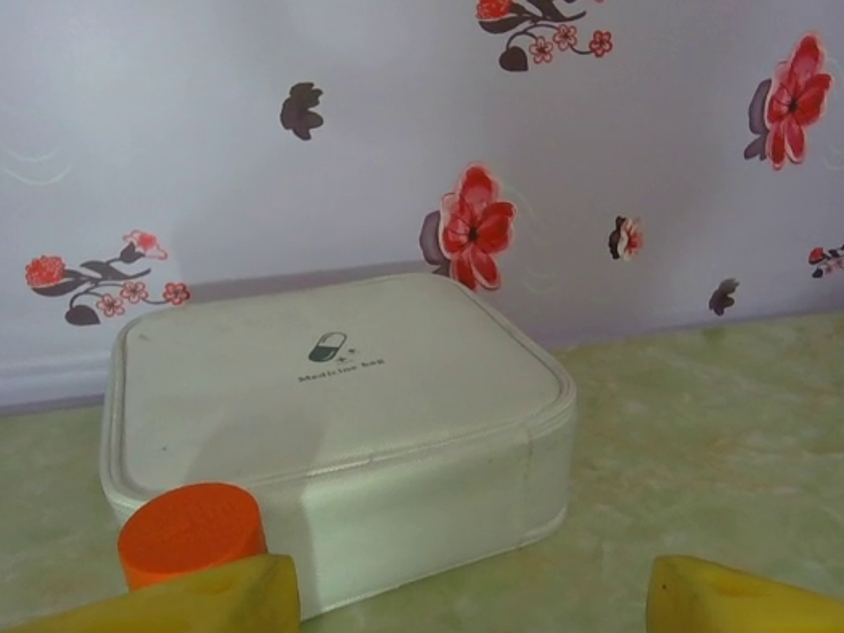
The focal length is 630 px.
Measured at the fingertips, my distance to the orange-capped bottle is 7.1 in.
